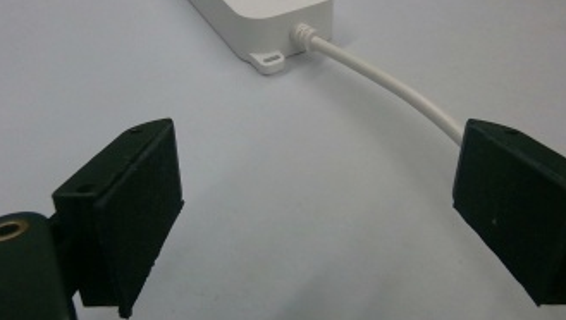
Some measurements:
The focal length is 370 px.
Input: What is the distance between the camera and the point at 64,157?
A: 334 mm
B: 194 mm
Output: B
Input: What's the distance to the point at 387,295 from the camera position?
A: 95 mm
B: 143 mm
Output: B
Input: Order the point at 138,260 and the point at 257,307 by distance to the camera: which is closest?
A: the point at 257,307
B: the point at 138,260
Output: B
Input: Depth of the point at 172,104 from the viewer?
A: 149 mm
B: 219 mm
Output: B
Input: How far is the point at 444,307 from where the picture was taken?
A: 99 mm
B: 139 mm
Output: B
